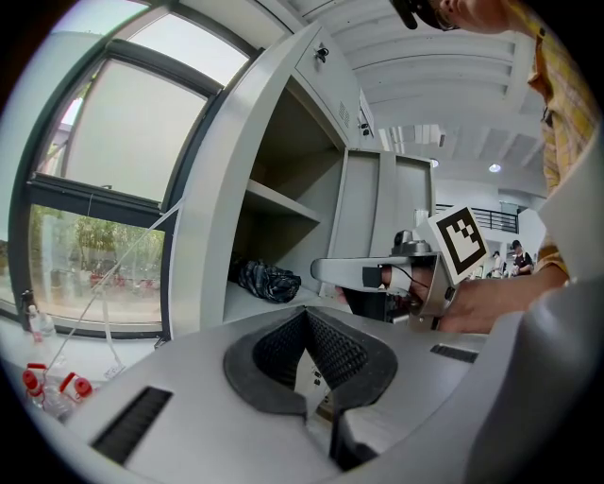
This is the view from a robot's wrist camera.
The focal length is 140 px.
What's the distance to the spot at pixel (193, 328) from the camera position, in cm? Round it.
15
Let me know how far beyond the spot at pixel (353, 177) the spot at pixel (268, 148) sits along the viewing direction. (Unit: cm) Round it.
11
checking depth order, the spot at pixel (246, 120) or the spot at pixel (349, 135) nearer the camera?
spot at pixel (246, 120)
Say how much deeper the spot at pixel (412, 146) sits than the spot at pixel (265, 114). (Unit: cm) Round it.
346
